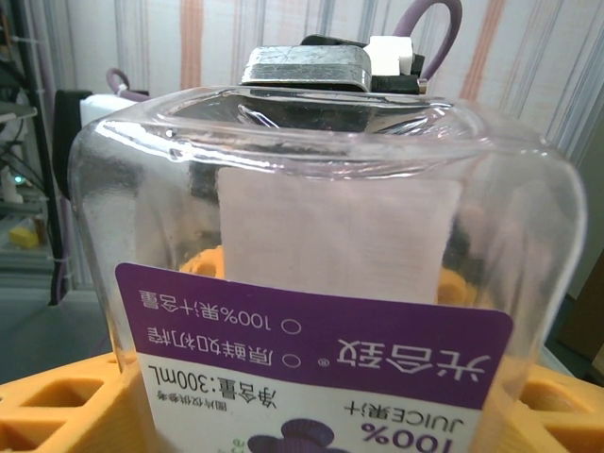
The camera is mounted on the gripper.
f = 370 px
Determine whether pixel (130, 342) is positioned at a distance of less than 4 cm from the camera. Write 1 for yes and 0 for no.
0

So which is further, pixel (377, 75) or pixel (554, 122)? Answer in a sentence.
Pixel (554, 122), it's more distant.

What is the distance between the camera and pixel (87, 34)? [centimetres] Answer in a sentence.
Its depth is about 61.5 cm.

Let me know the depth of pixel (54, 56). [centimetres] Answer in a sentence.
Pixel (54, 56) sits about 62.4 cm away.

Estimate the camera's range to pixel (311, 436). [centimetres] Answer in a sentence.
I'd say 6.3 cm.

